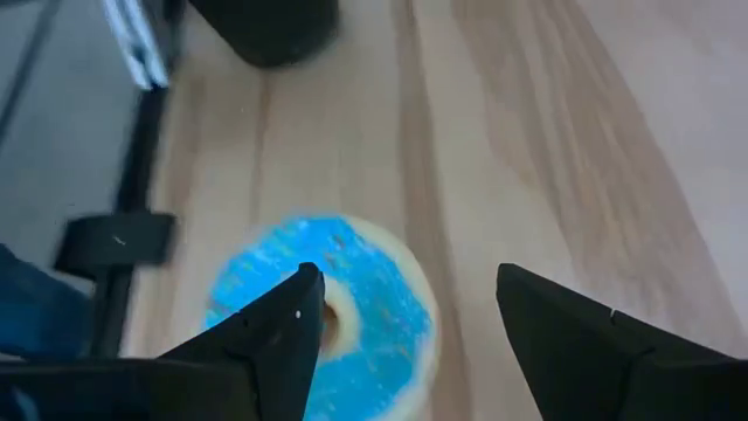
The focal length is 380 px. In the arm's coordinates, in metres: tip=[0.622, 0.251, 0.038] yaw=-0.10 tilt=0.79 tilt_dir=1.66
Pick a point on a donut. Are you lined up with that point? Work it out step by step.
Donut: at (375, 370)
Spot straight below the gripper: (414, 284)
Error right in the picture ≈ -0.013 m
Error up in the picture ≈ -0.024 m
Picture right, in the arm's axes = (cos(yaw), sin(yaw)) = (cos(-0.10), sin(-0.10)) = (0.995, -0.100)
Picture up, in the arm's axes = (-sin(yaw), cos(yaw)) = (0.100, 0.995)
Move = error right × picture right + error up × picture up = -0.013 × (0.995, -0.100) + (-0.024) × (0.100, 0.995) = (-0.015, -0.023) m
Goal = tip + move = (0.622, 0.251) + (-0.015, -0.023) = (0.607, 0.228) m
Distance to move = √((-0.015)² + (-0.023)²) = 0.027 m
Lined up (within 0.02 m)? 0.027 ≥ 0.02, so no
